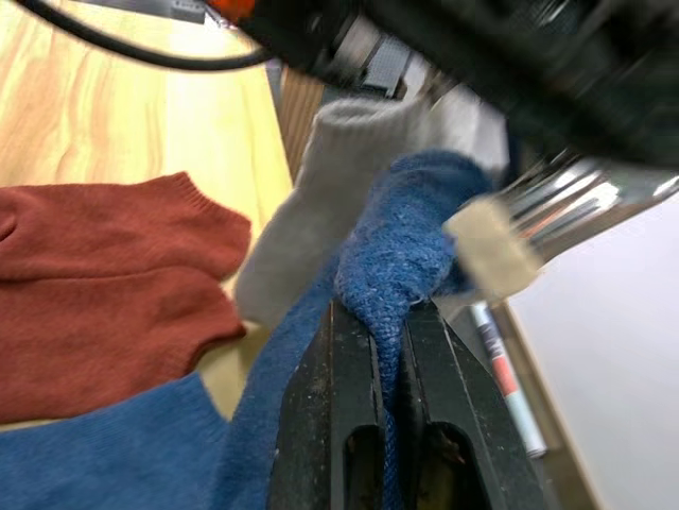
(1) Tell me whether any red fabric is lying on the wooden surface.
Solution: Yes, there is.
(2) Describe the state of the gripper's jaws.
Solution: The jaws are closed on a piece of blue fabric.
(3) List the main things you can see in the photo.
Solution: Socks, black gripper, wooden table, cable, marker
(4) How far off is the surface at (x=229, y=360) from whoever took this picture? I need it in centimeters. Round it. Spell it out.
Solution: Twenty-five centimetres
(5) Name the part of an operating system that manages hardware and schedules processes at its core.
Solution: The kernel
